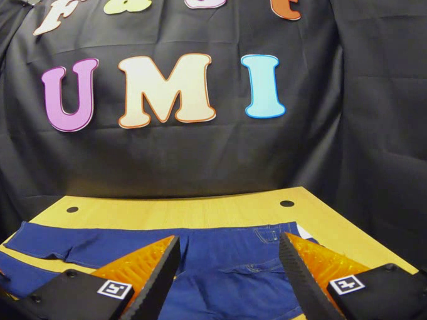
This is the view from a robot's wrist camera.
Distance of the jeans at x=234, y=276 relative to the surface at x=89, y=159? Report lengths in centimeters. 74.2 centimeters
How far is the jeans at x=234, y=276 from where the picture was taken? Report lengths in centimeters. 37.6 centimeters
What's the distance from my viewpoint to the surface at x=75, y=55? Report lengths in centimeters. 59.2 centimeters
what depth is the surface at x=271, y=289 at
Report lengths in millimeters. 320 millimeters
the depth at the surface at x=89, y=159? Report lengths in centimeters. 75.4 centimeters
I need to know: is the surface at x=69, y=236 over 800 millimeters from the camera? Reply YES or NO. NO
